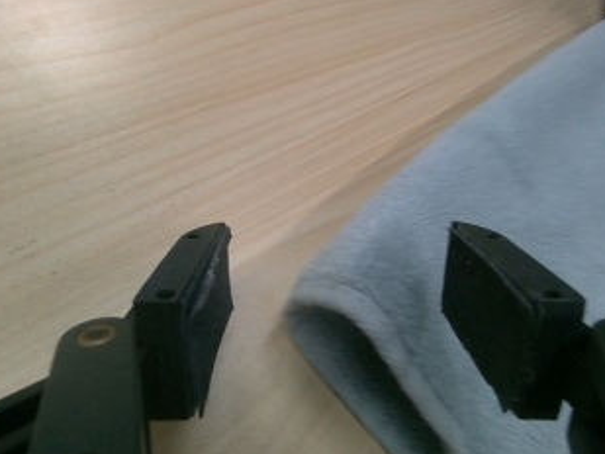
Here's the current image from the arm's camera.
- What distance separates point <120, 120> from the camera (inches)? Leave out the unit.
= 5.7
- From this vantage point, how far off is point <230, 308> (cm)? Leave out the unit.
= 11.9
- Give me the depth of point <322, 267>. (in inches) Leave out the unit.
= 4.1
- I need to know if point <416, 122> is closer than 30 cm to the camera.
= yep
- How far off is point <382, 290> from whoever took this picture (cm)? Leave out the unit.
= 10.7
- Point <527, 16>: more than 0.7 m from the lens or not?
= nope
